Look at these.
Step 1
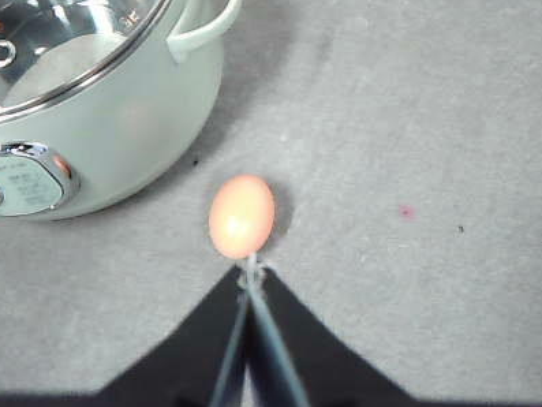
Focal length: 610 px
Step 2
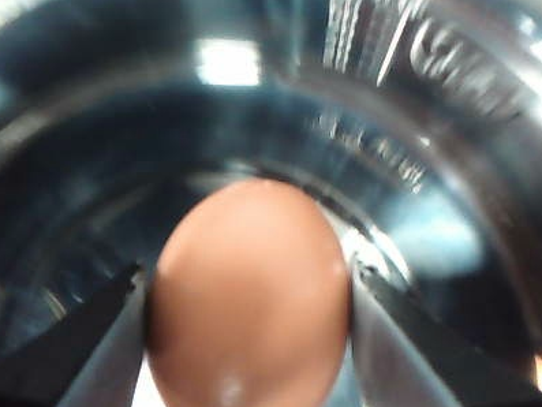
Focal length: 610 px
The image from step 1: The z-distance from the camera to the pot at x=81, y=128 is 35.4 centimeters.
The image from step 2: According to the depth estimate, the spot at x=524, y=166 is 15.3 centimeters from the camera.
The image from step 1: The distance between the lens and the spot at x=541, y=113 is 44.3 centimeters.
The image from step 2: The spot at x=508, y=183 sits 15.8 centimeters from the camera.
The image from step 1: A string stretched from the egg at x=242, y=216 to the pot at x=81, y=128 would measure 11.4 centimeters.
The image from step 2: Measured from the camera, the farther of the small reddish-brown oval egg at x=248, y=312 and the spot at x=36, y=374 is the small reddish-brown oval egg at x=248, y=312.
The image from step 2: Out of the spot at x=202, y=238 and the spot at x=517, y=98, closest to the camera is the spot at x=202, y=238.
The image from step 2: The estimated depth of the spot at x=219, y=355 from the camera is 11.5 centimeters.
